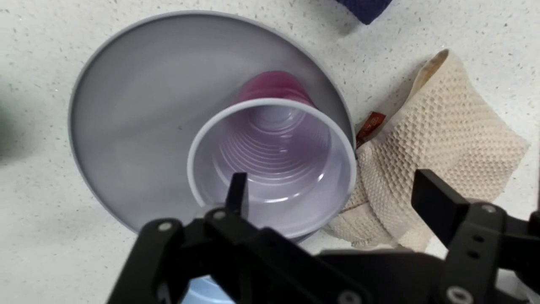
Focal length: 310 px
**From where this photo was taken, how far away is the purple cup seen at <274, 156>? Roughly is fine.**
The depth is 241 millimeters.

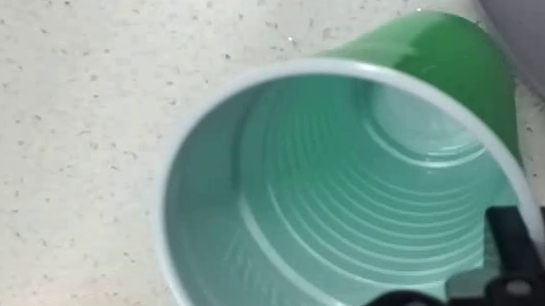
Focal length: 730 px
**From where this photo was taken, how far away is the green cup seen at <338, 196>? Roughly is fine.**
The depth is 236 millimeters.

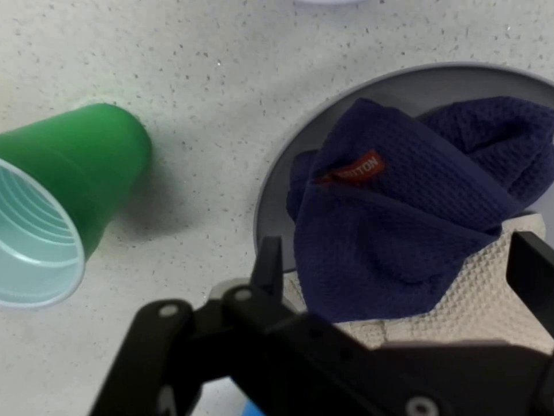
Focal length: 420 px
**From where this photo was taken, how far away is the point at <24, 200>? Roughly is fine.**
The depth is 271 millimeters.

